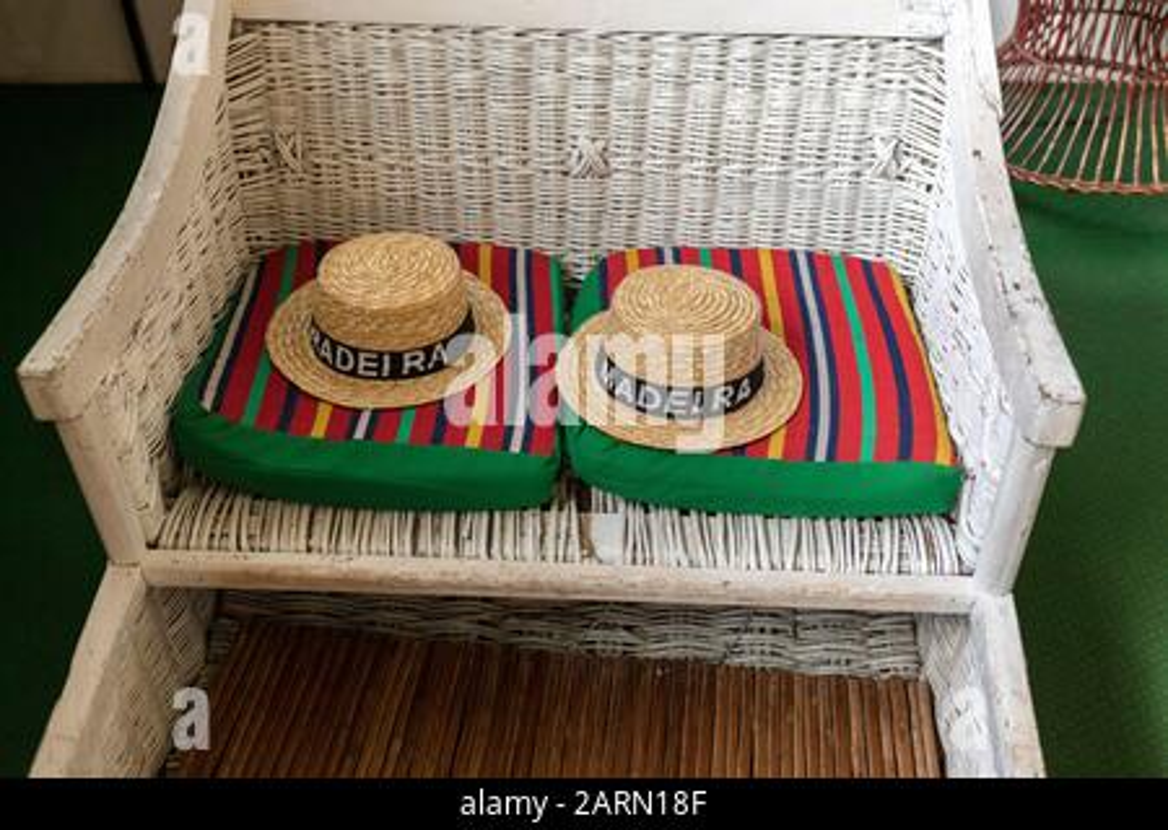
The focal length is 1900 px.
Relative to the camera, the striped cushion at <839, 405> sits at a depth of two hundred thirty-two centimetres.
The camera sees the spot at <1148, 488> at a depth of two hundred ninety-one centimetres.
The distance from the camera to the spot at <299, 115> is two hundred fifty-five centimetres.
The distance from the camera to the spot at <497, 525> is two hundred twenty-eight centimetres.
